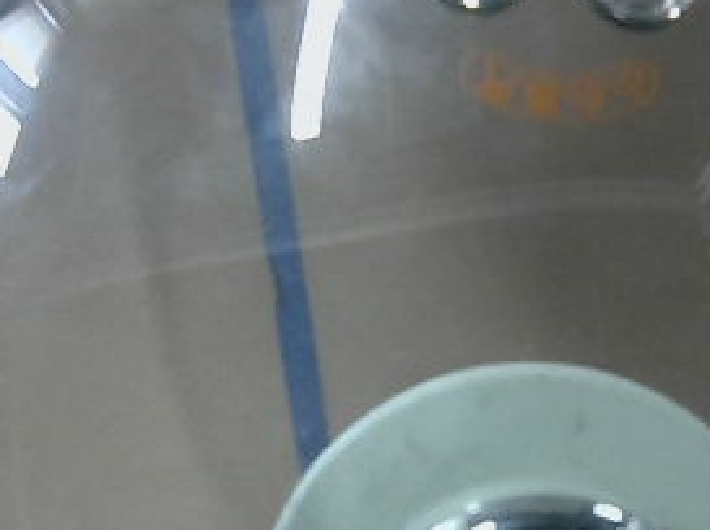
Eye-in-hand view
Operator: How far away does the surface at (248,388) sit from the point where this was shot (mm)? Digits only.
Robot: 354
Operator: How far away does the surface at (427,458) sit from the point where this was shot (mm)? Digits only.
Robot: 157
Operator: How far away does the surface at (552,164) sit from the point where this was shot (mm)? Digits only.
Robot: 339
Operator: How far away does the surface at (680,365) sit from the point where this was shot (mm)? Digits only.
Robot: 342
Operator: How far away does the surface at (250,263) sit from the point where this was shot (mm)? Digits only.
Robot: 355
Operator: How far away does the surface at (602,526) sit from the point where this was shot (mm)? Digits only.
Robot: 135
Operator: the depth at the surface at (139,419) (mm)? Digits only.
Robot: 357
